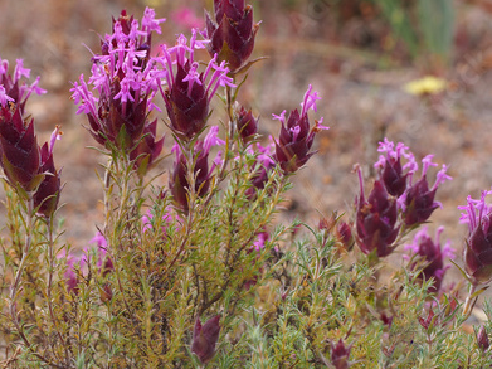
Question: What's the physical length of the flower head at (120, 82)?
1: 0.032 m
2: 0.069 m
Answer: 1: 0.032 m

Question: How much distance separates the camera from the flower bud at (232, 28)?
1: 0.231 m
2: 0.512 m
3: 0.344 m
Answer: 1: 0.231 m

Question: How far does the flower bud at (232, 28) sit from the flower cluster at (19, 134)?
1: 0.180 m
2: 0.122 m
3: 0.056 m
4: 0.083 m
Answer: 3: 0.056 m

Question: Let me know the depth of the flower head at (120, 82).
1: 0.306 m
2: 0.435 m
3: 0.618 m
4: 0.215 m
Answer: 4: 0.215 m

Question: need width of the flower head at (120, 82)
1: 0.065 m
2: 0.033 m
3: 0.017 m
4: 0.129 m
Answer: 3: 0.017 m

